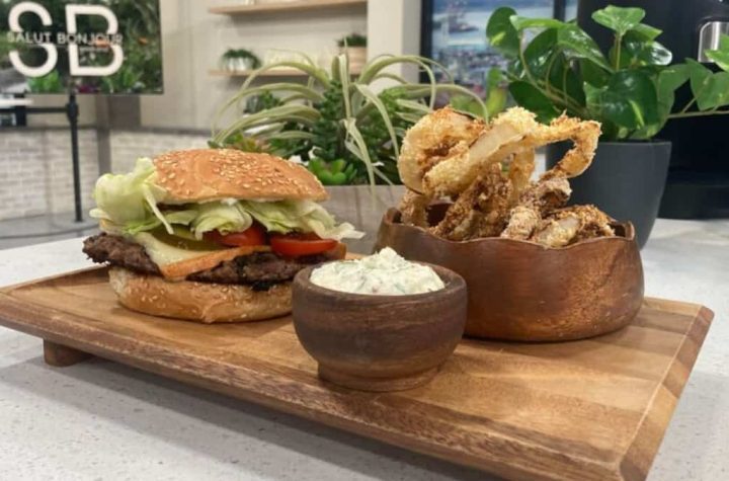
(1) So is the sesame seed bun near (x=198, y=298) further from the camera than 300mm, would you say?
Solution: Yes.
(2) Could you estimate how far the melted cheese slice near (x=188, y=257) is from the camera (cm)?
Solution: Around 56.6cm.
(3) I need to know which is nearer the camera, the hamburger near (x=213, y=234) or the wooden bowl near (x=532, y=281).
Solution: The wooden bowl.
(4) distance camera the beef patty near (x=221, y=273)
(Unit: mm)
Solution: Around 563mm.
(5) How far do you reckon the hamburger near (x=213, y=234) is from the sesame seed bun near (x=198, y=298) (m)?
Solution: Around 0.042m.
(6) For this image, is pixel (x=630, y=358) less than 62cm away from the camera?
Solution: Yes.
